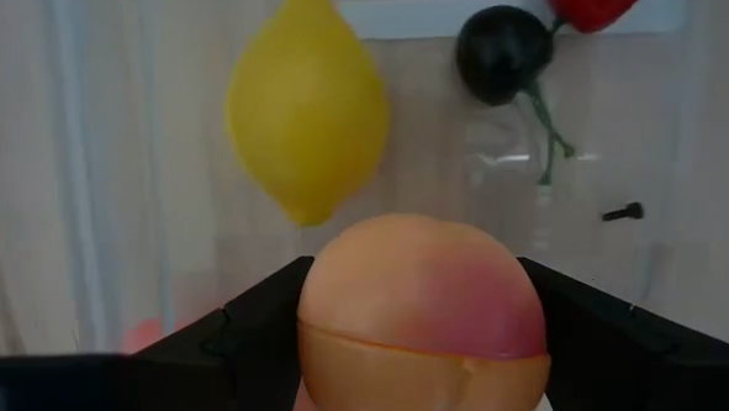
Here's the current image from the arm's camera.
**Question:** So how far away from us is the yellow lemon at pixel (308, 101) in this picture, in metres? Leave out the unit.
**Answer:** 0.082

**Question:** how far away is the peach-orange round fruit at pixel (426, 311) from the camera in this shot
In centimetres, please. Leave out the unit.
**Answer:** 7.2

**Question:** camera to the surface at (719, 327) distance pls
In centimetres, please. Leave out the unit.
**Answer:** 12.3

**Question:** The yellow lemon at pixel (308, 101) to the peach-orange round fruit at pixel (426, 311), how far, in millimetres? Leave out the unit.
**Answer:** 47

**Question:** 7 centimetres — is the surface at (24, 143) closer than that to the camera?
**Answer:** no

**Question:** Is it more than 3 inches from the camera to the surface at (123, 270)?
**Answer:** yes

